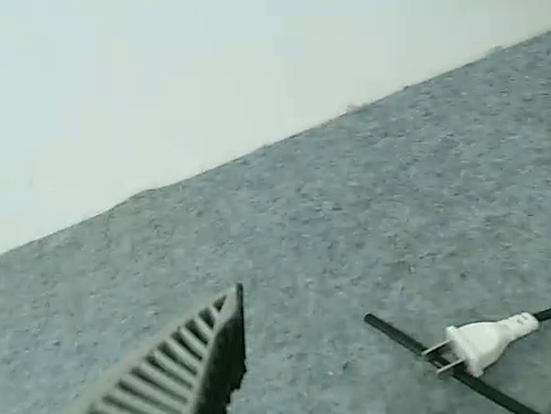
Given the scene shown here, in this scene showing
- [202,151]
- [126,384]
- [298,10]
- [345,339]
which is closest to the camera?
[126,384]

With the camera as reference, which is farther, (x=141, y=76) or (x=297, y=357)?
(x=141, y=76)

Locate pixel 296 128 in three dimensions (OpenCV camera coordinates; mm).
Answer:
(17, -63, 459)

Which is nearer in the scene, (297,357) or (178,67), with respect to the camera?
(297,357)

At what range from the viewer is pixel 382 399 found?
0.266 m

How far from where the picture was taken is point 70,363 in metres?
0.355

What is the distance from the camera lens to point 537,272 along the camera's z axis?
28.6 cm

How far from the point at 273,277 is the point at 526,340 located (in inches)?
5.79

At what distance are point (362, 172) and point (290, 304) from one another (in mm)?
116

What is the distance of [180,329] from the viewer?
10.7 centimetres

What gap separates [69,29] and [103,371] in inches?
8.67

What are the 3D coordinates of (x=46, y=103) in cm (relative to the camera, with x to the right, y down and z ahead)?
(-16.1, -7.3, 41.1)

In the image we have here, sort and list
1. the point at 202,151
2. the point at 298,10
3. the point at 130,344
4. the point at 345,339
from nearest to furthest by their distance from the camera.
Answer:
the point at 345,339 → the point at 130,344 → the point at 298,10 → the point at 202,151

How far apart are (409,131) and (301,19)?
0.112m

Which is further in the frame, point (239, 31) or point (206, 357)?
point (239, 31)

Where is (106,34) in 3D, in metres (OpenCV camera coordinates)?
(-0.114, -0.116, 0.391)

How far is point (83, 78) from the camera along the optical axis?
1.331 feet

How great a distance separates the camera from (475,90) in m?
0.420

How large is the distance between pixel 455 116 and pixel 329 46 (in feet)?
0.347

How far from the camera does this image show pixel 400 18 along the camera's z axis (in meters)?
0.421

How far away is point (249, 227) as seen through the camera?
392 mm

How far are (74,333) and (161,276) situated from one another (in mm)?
64

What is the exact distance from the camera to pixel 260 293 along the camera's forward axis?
34.2 centimetres
